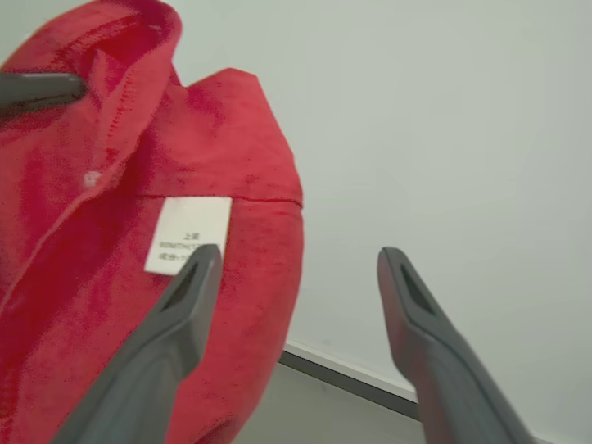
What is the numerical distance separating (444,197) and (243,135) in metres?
0.58

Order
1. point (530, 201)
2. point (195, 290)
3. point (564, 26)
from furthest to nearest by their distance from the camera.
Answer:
point (530, 201)
point (564, 26)
point (195, 290)

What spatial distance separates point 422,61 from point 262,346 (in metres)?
0.63

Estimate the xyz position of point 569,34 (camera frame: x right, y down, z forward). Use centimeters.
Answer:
(37.4, -25.7, 53.8)

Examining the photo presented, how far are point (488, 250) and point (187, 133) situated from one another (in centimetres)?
62.0

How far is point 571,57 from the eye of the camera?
54.3 centimetres

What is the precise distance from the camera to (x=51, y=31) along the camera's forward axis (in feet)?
0.56

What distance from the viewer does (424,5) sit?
0.63m

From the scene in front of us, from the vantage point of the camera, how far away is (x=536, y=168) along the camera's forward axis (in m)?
0.60

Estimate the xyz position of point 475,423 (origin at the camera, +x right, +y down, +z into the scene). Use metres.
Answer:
(0.029, 0.032, 0.063)

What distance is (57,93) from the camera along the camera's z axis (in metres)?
0.16

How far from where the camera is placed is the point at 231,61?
2.794ft

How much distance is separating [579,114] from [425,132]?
0.22 meters

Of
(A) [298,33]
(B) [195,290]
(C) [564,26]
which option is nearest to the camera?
(B) [195,290]

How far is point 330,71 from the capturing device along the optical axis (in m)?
0.74

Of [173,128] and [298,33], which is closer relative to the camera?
[173,128]

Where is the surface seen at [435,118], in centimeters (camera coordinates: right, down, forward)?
(22.7, -17.1, 66.1)

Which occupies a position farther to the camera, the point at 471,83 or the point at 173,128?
the point at 471,83

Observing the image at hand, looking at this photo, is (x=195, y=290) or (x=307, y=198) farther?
(x=307, y=198)

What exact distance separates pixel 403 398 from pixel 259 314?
2.567 feet

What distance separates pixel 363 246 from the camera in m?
0.79

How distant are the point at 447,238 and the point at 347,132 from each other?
26.4cm

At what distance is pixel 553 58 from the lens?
0.55 meters
